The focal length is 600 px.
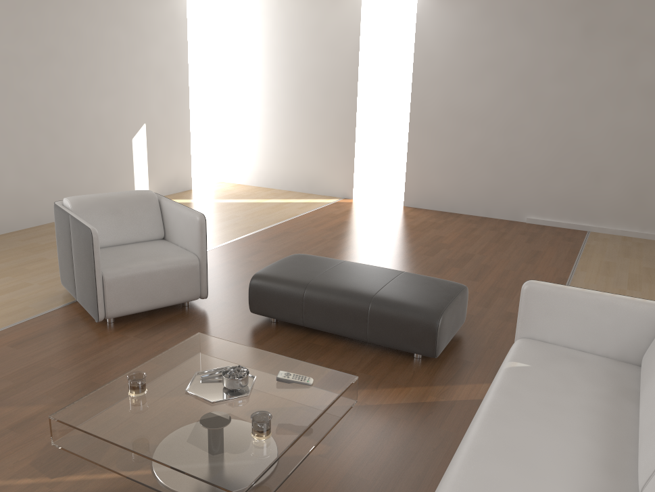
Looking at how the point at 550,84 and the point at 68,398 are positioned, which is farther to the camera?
the point at 550,84

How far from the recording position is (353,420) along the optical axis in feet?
9.46

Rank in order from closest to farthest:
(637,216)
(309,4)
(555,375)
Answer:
(555,375) < (637,216) < (309,4)

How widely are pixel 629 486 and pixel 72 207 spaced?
11.9 feet

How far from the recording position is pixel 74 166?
639 centimetres

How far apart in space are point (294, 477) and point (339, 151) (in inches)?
227

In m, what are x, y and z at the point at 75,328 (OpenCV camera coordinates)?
(-1.59, 0.52, 3.77)

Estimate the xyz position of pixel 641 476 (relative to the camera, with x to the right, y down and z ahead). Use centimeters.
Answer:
(97, 71, 187)

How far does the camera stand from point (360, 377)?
130 inches

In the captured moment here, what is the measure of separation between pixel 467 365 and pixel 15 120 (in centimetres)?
479

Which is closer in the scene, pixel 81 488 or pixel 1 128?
pixel 81 488

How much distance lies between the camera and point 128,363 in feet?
11.0

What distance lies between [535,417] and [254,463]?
1.05 m

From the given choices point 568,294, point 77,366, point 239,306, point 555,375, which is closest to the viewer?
point 555,375

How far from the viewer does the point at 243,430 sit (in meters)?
2.25

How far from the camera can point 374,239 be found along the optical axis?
6020 mm

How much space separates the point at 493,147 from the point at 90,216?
4.59 m

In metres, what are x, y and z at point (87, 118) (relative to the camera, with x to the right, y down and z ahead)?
(-2.59, -1.38, 6.44)

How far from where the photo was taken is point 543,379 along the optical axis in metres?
2.55

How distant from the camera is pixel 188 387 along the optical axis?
253 cm

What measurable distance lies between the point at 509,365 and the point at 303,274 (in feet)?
5.16

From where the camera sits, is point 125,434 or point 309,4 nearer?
point 125,434

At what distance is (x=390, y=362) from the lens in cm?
347
